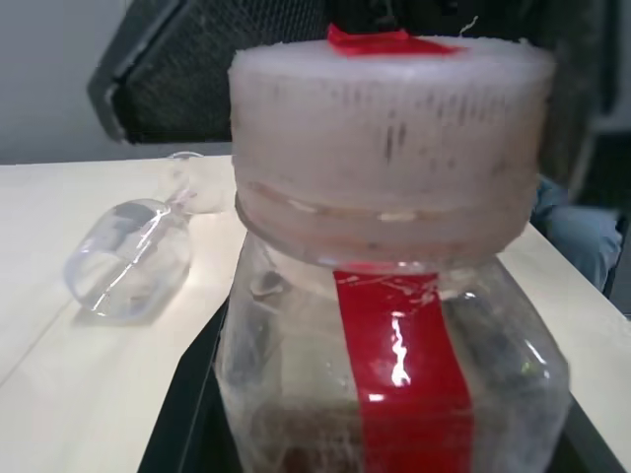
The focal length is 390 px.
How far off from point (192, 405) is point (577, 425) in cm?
6.1

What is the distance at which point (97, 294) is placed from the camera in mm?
272

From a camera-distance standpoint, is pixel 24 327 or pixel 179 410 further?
pixel 24 327

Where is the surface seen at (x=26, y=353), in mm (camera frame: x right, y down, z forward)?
(-209, 83, 277)

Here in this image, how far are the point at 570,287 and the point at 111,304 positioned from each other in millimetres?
360

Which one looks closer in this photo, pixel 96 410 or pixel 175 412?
pixel 175 412

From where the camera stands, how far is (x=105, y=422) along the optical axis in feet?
0.751

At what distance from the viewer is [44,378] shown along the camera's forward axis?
0.843 feet

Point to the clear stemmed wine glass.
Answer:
[133,266]

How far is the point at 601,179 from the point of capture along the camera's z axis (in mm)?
64

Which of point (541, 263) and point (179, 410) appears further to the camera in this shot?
point (541, 263)

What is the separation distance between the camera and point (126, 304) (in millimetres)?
290

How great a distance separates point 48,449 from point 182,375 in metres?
0.219

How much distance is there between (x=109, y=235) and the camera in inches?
10.50

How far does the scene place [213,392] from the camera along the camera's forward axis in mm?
61

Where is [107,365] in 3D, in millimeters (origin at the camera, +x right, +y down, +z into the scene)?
(-144, 88, 266)

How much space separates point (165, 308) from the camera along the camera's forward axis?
311mm
